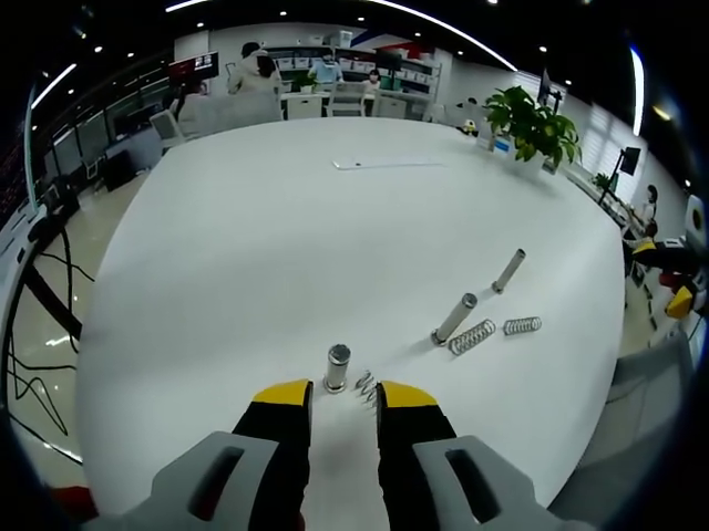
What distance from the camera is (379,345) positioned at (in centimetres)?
18.4

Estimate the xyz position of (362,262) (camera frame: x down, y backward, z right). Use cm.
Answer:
(-1.4, -24.8, 1.5)

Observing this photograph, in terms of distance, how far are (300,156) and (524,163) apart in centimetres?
74.0

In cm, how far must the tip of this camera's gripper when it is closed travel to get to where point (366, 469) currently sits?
7.2

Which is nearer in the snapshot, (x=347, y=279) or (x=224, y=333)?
(x=224, y=333)

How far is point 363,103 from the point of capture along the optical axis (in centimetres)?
241.5

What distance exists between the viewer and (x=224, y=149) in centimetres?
51.7

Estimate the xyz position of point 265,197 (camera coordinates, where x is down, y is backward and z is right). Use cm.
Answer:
(-12.0, -32.9, -12.8)

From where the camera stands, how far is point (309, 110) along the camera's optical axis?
7.367ft

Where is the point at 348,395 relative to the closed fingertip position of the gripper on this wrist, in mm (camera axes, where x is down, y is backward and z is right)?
(28, -39, -4)

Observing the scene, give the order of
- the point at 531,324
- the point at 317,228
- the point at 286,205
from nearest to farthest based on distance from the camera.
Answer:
the point at 531,324 → the point at 317,228 → the point at 286,205

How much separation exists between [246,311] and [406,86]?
6749mm

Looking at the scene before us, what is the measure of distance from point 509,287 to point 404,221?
0.538 ft

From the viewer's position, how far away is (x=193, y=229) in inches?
10.65

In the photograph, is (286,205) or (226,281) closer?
(226,281)

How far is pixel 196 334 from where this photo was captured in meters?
0.17

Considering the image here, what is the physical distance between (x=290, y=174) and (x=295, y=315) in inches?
11.78

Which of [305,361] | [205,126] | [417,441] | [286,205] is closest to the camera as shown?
[417,441]

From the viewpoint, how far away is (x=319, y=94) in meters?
2.33

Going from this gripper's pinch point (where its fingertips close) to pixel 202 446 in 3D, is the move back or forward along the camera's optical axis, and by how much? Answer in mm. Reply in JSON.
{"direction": "back", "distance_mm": 71}

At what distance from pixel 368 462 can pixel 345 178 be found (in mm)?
399

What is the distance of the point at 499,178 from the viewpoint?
528 millimetres

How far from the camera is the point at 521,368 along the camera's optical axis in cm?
16.9

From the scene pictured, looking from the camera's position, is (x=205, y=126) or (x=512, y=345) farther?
(x=205, y=126)

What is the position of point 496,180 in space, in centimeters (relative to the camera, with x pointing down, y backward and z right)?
(-26.0, -50.8, 40.3)

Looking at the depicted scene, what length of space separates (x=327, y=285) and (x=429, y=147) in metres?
0.63

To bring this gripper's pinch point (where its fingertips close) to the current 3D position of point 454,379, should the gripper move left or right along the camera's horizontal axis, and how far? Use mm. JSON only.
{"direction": "right", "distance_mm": 83}
